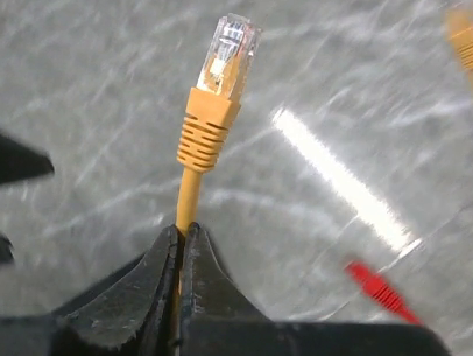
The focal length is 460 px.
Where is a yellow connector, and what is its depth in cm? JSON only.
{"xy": [212, 107], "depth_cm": 12.8}
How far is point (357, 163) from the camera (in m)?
0.306
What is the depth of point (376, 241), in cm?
28.9
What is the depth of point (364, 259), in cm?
28.9
